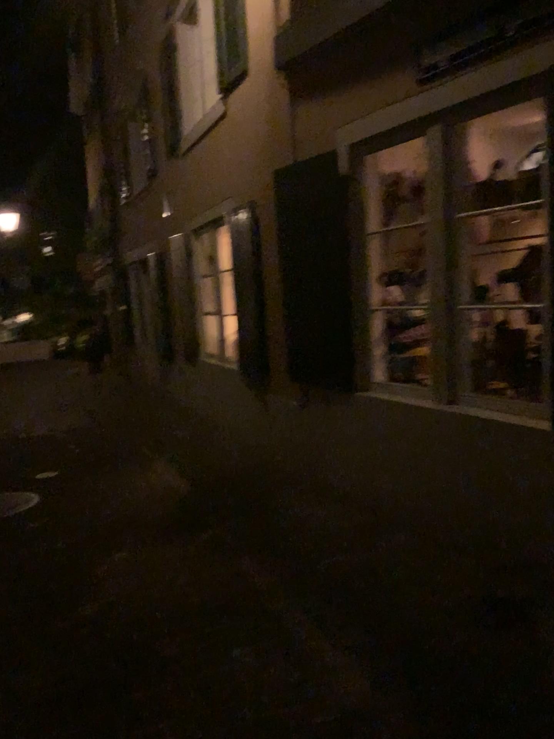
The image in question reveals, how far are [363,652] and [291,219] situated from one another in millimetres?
2792

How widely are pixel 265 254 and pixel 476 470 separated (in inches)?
94.7

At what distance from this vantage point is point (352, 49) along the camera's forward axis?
3617 mm

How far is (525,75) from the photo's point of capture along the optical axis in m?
2.71

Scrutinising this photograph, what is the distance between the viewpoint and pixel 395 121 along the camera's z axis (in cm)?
341

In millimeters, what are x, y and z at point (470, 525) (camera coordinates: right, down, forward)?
(1019, 858, 3225)

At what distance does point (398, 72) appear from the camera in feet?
10.9

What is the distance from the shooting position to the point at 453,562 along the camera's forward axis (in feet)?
10.4

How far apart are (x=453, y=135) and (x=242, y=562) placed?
257cm

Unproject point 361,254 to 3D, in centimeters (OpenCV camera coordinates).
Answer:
(54, -68, 388)

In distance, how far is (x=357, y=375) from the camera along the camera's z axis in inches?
158

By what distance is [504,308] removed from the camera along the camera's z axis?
3018 mm

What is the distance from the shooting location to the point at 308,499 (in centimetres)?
430

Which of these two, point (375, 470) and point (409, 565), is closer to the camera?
point (409, 565)

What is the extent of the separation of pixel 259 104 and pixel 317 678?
13.0 ft

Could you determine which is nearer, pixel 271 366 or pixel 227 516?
pixel 227 516

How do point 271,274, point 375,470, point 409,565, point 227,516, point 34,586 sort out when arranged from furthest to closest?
1. point 271,274
2. point 227,516
3. point 375,470
4. point 34,586
5. point 409,565

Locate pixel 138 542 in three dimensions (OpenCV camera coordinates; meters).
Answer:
(-0.86, 1.14, 3.88)

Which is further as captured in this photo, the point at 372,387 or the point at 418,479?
the point at 372,387

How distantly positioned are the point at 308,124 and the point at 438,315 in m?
1.64

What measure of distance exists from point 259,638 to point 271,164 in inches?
129

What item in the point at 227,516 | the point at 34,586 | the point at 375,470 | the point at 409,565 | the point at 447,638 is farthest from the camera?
the point at 227,516

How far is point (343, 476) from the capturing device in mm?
4117
